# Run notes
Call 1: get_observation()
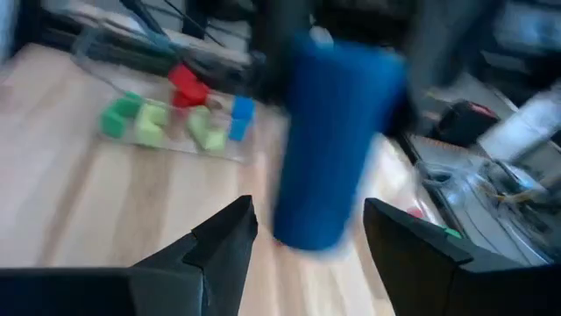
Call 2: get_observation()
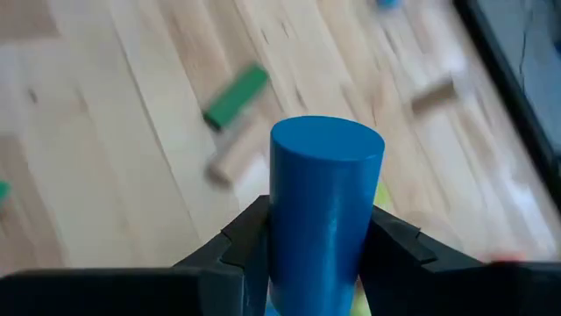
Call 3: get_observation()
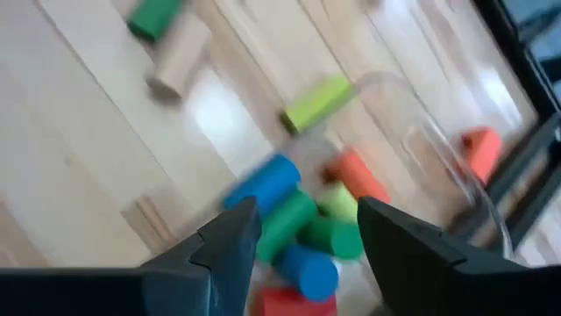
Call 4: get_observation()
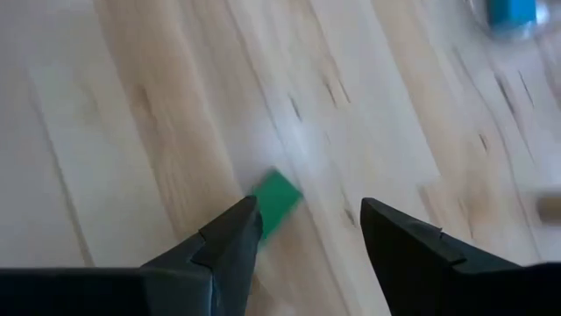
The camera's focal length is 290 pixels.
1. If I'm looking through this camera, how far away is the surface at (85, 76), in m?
0.162 metres
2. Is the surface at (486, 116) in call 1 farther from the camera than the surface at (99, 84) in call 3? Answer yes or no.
yes
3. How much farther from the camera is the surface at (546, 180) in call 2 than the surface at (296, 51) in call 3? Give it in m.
0.111 metres
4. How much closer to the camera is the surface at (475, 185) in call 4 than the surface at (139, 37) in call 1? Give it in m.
0.268 metres
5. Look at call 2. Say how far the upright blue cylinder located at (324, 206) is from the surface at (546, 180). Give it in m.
0.477 metres
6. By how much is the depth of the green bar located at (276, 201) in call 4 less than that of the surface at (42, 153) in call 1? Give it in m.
0.163 metres
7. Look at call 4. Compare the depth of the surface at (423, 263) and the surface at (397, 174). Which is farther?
the surface at (397, 174)
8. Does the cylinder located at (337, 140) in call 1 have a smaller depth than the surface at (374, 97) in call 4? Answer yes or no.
yes
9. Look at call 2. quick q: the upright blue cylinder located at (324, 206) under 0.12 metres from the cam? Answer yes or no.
yes
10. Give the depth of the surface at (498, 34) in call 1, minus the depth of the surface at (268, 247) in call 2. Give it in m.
0.031 metres
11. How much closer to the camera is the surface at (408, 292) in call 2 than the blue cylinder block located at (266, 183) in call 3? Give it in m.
0.160 metres
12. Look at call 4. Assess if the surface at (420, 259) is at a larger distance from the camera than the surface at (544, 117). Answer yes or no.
no
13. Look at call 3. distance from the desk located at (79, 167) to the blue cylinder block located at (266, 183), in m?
0.138 metres
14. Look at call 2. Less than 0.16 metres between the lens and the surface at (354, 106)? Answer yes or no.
no
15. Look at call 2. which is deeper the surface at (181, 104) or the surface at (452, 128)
the surface at (452, 128)
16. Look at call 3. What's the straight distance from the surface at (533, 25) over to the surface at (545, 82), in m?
0.078 metres
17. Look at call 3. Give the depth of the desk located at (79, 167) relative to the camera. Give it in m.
0.208 metres
